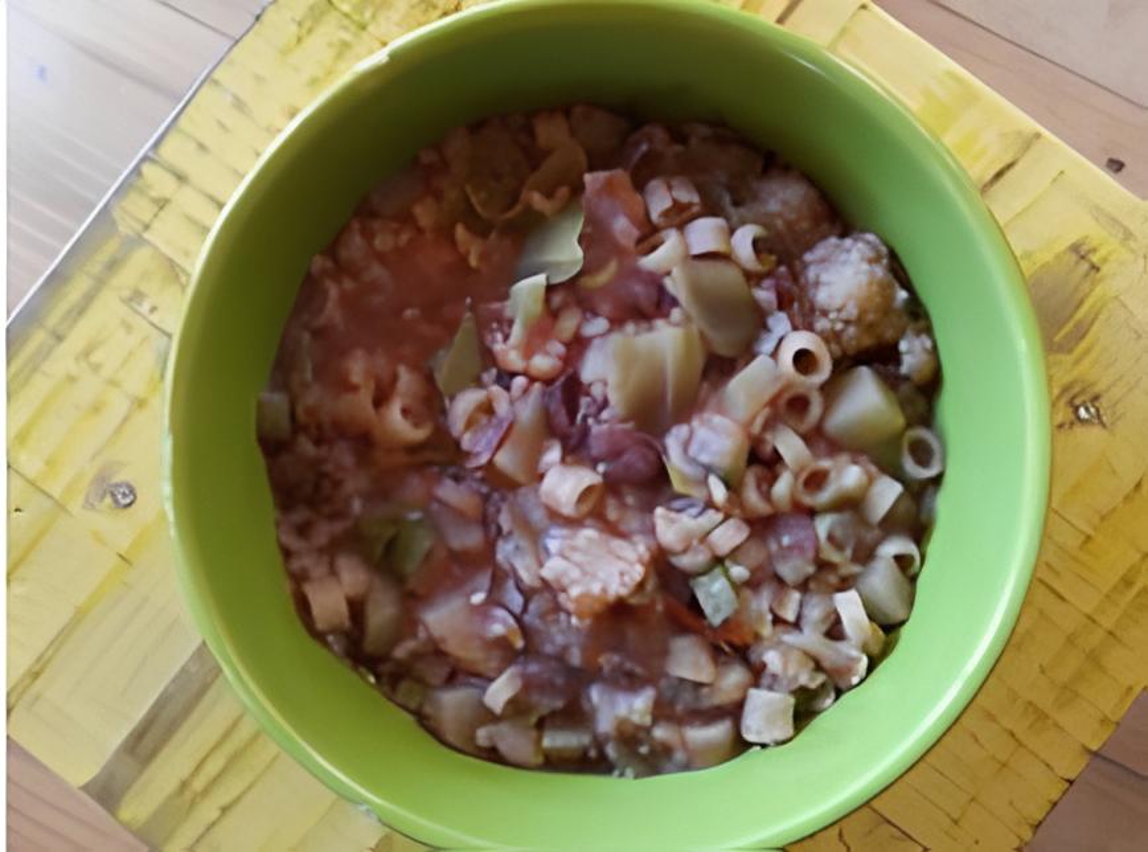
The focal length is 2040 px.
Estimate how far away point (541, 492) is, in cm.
34.8
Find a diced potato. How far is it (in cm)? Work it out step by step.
Location: (655, 375)
Endpoints: (631, 418), (683, 326)
Apparent size = sqrt((683 - 631)^2 + (418 - 326)^2) = 106 px
Actual size ≈ 1.8 cm
Distance from the camera = focal length * actual size / apparent size = 2040 * 1.8 / 106 = 34.6 cm
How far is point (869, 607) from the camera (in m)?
0.348
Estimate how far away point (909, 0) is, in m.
0.385
